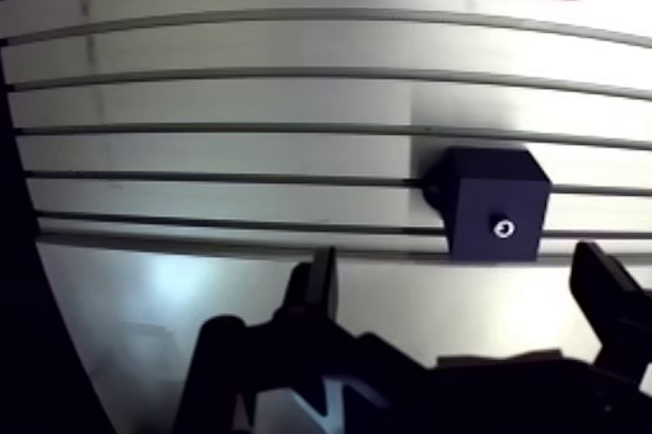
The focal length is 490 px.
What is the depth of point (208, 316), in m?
0.510
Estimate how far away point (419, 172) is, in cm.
43.7
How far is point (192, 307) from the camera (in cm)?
50.4
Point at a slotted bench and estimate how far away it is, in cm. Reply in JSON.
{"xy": [215, 94], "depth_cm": 40.9}
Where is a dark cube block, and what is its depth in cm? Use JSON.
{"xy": [489, 197], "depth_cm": 37.1}
